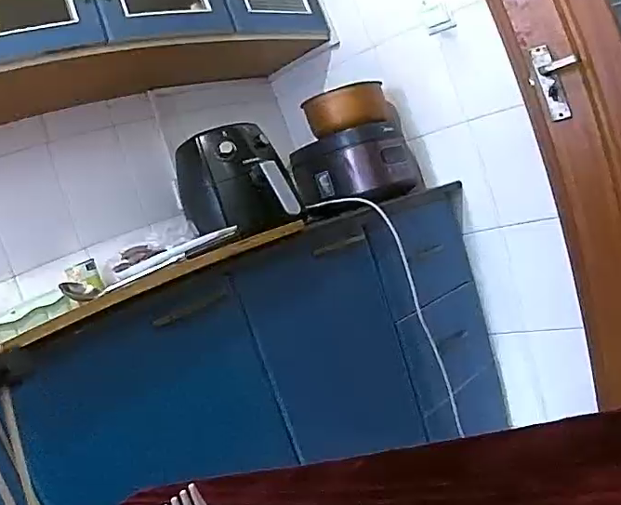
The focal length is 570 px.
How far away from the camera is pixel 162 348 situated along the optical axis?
87.1 centimetres

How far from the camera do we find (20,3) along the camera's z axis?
3.351 ft

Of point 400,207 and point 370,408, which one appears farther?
point 400,207

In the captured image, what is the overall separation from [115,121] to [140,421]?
0.923m

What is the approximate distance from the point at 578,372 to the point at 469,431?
1.140 ft

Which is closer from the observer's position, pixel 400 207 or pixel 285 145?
pixel 400 207

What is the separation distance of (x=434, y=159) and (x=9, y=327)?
1147 mm

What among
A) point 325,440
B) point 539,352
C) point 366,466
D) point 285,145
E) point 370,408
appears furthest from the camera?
point 285,145

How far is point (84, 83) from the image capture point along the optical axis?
126.2 cm

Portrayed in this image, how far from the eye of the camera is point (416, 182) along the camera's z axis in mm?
1532

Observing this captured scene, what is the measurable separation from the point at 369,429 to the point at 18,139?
3.554 feet

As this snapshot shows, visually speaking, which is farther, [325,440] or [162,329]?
[325,440]

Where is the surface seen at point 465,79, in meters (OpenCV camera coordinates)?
(0.391, -0.473, 1.423)

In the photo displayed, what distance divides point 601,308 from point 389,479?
1037 mm

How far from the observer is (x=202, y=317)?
0.933m

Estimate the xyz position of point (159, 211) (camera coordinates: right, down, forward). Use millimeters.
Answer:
(-395, -121, 1485)

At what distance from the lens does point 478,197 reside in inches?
58.82

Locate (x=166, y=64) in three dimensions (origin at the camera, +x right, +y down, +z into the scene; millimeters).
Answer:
(-359, -500, 1389)

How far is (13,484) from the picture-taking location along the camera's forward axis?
0.670m

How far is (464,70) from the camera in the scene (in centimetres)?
141.7

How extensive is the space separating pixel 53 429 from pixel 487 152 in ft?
3.943

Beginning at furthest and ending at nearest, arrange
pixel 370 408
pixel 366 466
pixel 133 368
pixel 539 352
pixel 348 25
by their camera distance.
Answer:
1. pixel 348 25
2. pixel 539 352
3. pixel 370 408
4. pixel 133 368
5. pixel 366 466

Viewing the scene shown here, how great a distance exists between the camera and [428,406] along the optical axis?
4.281 ft
